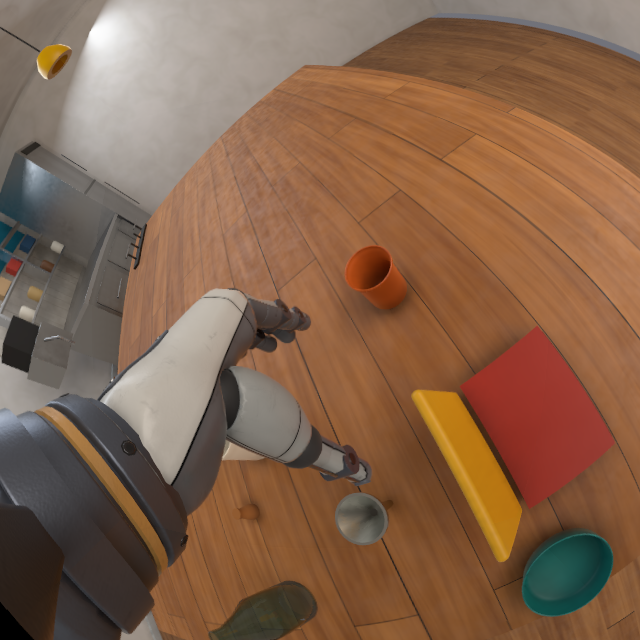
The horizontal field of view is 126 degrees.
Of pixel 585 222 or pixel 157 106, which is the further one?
pixel 157 106

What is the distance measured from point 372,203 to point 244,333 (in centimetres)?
61.7

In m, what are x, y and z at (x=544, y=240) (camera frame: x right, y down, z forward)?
(0.392, -0.139, 0.389)

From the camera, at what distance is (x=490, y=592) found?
0.791 ft

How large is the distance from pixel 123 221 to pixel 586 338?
451.3 cm

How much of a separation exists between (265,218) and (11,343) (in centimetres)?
245.8

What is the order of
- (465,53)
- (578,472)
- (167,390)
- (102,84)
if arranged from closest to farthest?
1. (167,390)
2. (578,472)
3. (465,53)
4. (102,84)

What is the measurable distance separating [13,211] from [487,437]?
5162 mm

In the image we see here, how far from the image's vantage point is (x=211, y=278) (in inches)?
37.22

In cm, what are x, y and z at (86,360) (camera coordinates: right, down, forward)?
(-326.2, 56.6, 312.1)

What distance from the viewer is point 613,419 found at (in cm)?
24.3

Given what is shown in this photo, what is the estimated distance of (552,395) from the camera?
0.279 metres

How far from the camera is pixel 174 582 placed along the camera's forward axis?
56.8cm

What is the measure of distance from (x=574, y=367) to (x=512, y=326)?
12.2 cm

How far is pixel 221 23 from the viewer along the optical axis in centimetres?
214.6

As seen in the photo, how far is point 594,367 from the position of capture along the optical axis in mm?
287

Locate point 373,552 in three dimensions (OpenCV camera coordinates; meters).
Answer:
(0.089, 0.387, 0.370)

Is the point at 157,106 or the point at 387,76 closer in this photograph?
the point at 387,76

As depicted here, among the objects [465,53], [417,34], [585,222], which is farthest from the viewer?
[417,34]

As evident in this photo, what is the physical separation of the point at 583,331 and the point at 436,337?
251 mm

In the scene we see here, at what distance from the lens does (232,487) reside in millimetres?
581

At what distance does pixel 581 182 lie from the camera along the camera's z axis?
14.17 inches

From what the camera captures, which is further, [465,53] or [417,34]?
[417,34]
